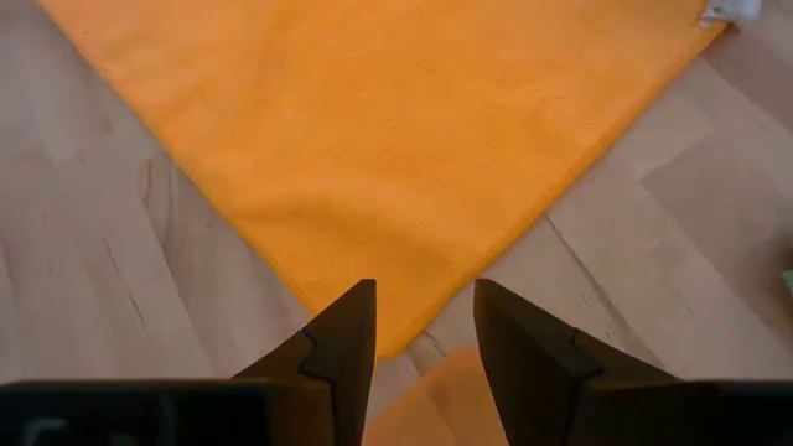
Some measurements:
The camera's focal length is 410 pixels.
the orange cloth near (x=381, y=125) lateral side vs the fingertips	left
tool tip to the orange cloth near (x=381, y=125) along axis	0.129 meters
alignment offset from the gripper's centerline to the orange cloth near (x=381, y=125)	left by 0.018 meters and up by 0.029 meters
